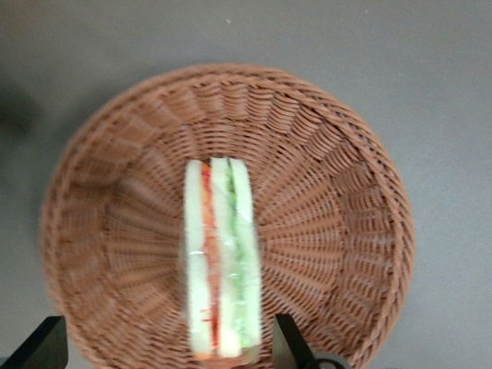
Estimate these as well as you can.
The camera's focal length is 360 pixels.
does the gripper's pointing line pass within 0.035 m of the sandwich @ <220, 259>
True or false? true
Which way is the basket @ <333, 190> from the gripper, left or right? right
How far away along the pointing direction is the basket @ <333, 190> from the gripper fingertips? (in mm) 149
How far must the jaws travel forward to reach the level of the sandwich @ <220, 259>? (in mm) 74
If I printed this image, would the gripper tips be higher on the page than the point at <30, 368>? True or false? true
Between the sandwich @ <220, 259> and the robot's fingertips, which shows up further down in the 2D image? the robot's fingertips
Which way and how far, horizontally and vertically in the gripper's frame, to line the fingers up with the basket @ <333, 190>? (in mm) right by 113, then up by 40
